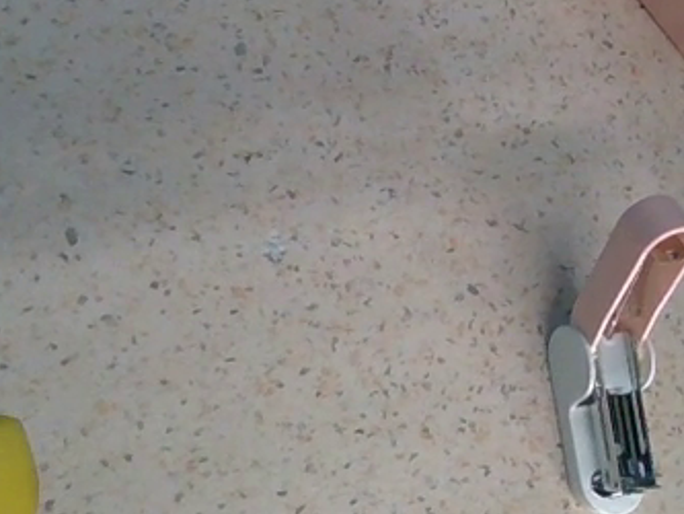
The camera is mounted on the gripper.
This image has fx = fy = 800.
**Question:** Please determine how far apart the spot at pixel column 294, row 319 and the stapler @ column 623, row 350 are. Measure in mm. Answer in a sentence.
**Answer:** My estimate is 113 mm.

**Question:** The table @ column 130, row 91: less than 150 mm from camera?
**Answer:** No.

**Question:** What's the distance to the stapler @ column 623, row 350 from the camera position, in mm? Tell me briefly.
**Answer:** 276 mm.

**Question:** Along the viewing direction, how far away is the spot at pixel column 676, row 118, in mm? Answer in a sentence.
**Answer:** The depth is 326 mm.

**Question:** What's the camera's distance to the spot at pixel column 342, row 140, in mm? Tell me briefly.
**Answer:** About 282 mm.

